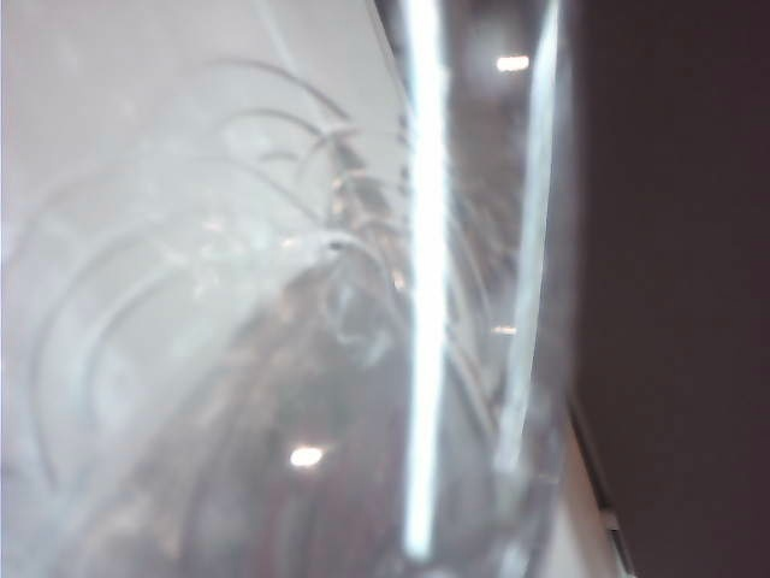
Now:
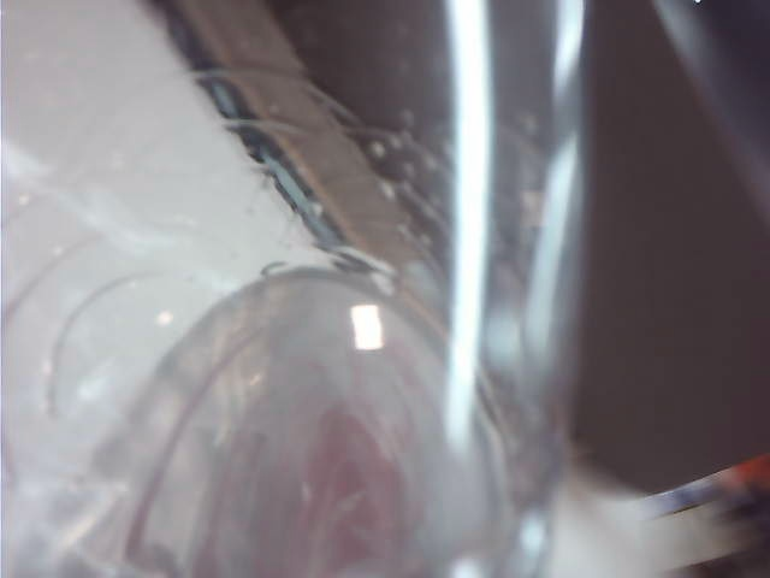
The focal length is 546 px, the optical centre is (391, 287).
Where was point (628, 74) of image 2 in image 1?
out of view
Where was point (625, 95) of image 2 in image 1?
out of view
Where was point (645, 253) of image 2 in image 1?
out of view
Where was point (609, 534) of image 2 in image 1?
out of view
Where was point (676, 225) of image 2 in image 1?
out of view
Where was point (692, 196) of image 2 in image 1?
out of view
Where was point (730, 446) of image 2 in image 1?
out of view
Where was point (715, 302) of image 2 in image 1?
out of view
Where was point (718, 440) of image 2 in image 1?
out of view
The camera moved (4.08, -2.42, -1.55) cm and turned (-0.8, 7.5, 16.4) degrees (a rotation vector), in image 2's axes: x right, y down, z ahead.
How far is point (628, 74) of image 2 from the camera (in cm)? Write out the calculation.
Match in image 1: out of view, so can't triangulate
Depth ≈ 50.2 cm
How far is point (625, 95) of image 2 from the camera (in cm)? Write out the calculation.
Match in image 1: out of view, so can't triangulate
Depth ≈ 50.9 cm
